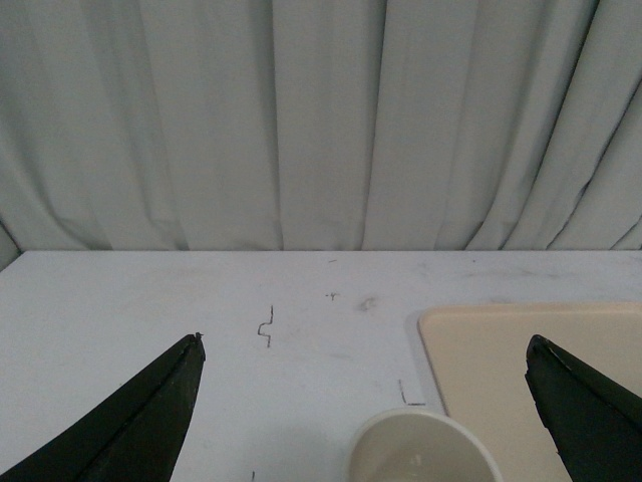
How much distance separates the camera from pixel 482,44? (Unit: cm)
43.7 centimeters.

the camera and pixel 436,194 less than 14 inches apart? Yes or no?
No.

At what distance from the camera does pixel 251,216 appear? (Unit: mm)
566 millimeters.

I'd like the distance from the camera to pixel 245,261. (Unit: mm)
591 millimeters.

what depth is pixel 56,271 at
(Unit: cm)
56.9 centimeters.

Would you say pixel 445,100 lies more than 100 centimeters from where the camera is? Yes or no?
No.

